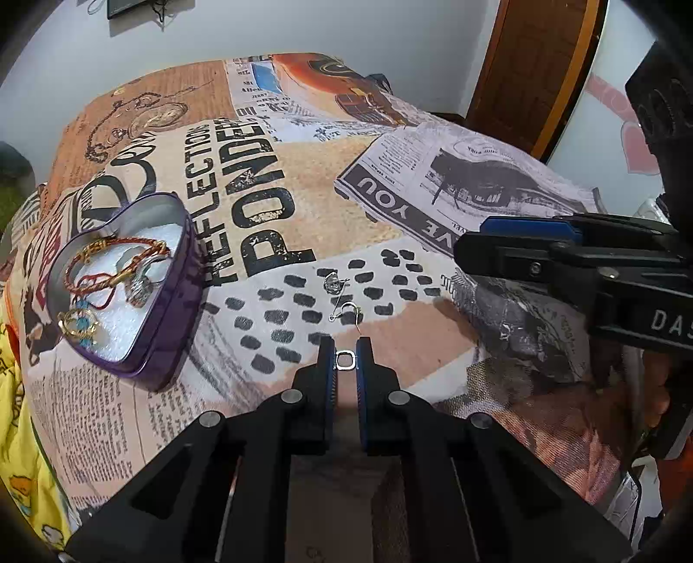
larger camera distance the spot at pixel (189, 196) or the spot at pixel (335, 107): spot at pixel (335, 107)
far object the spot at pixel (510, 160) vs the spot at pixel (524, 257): spot at pixel (510, 160)
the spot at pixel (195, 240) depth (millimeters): 124
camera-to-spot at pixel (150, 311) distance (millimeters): 82
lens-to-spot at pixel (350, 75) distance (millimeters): 503
